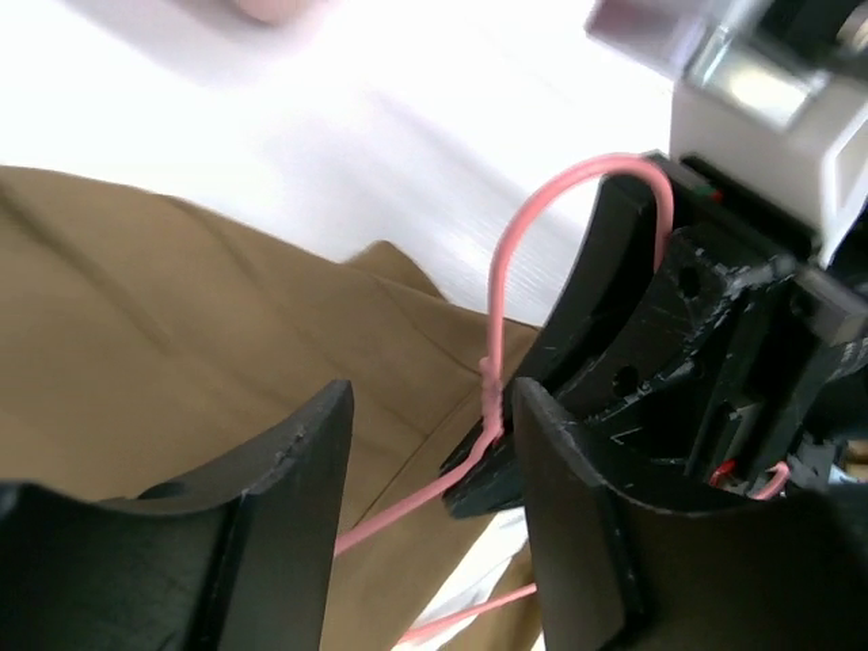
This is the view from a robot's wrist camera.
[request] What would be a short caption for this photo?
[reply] Robot grippers handling brown fabric
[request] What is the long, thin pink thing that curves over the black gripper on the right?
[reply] A cord
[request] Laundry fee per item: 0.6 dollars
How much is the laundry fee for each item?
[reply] 0.6 dollars
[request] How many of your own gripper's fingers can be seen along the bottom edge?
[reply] Two
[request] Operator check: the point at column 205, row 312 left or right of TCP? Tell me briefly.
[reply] Left.
